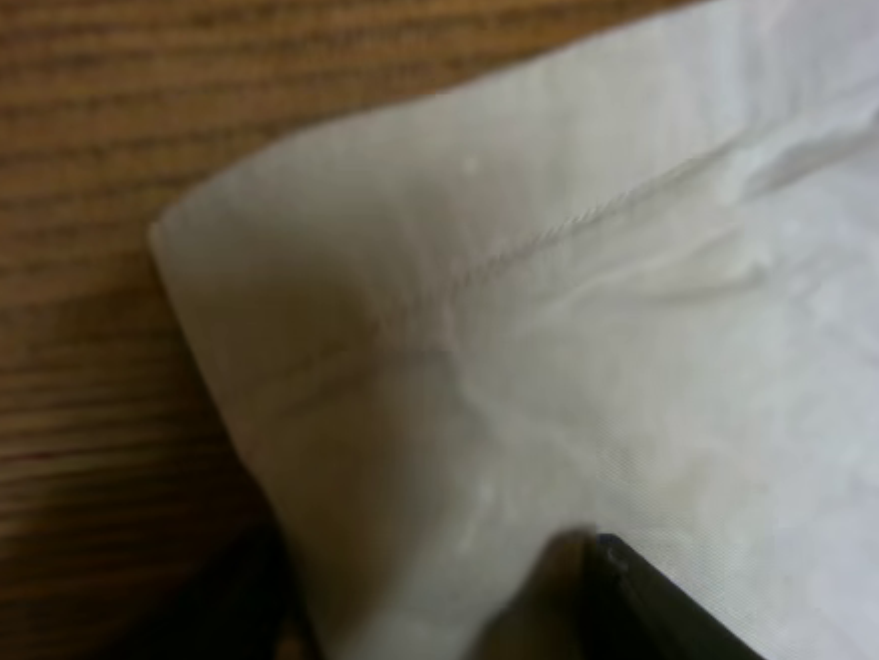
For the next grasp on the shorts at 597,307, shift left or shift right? right
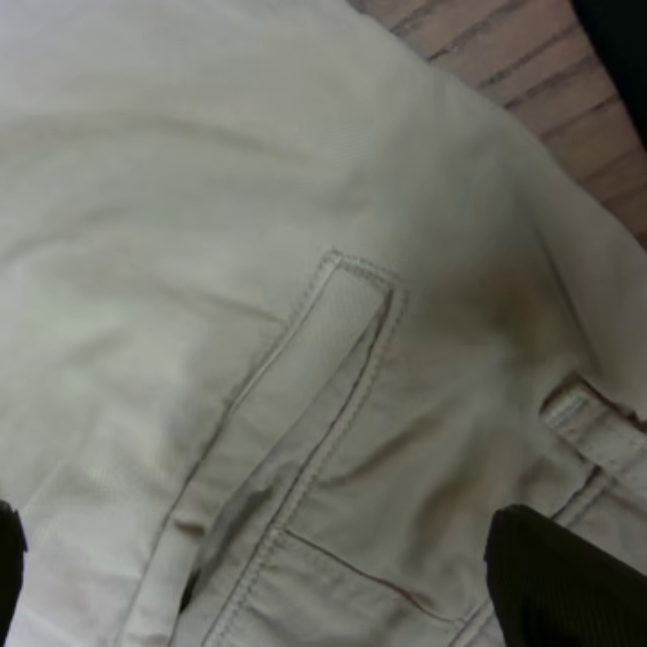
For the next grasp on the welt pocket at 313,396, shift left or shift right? right
